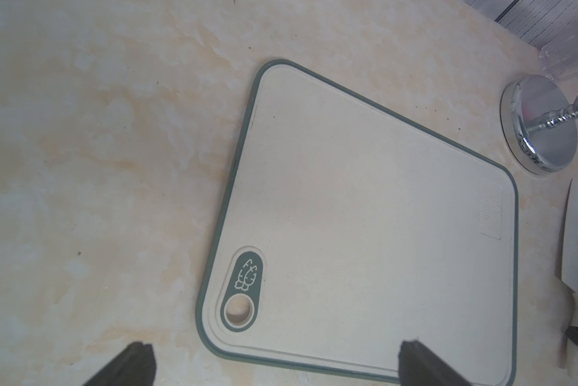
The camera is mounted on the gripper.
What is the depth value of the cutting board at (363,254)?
The depth is 28 centimetres.
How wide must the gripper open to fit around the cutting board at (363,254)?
Maybe 28 centimetres.
